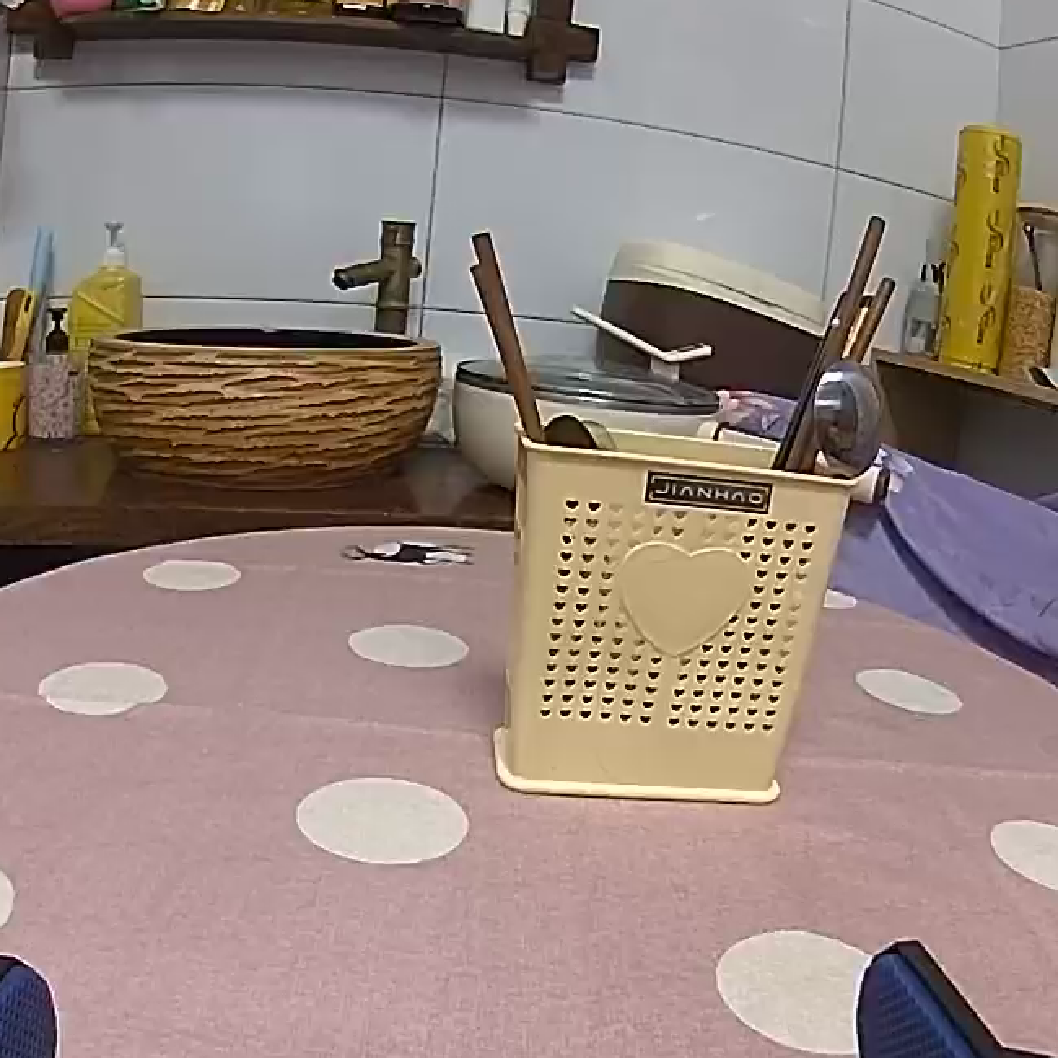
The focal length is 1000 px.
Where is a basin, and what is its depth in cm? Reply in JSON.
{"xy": [264, 402], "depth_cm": 88.9}
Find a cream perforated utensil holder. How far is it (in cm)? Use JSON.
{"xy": [668, 627], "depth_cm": 41.4}
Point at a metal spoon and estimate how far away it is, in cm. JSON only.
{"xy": [842, 424], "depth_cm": 39.3}
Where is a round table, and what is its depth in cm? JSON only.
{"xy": [171, 912], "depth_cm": 33.8}
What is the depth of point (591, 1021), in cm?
30.5
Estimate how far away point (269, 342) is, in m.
1.17
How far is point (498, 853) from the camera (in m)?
0.40
